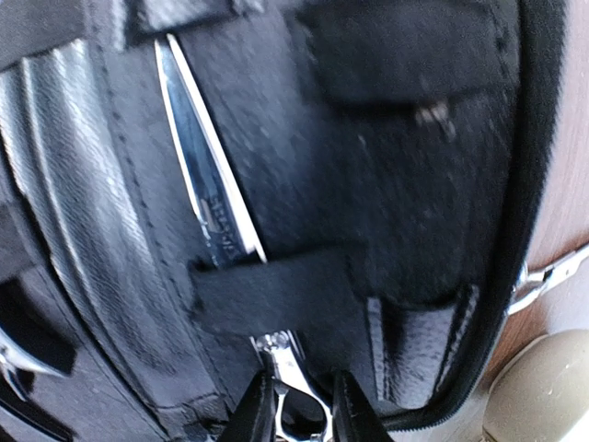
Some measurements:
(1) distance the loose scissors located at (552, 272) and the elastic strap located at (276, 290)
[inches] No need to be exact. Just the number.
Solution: 5
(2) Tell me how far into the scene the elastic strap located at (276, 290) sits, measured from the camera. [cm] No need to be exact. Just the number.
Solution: 7
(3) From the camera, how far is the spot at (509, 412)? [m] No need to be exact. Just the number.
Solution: 0.12
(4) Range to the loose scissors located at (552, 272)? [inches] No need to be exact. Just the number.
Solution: 5
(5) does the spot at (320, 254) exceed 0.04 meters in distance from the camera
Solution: Yes
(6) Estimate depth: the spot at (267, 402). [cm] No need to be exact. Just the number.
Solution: 7
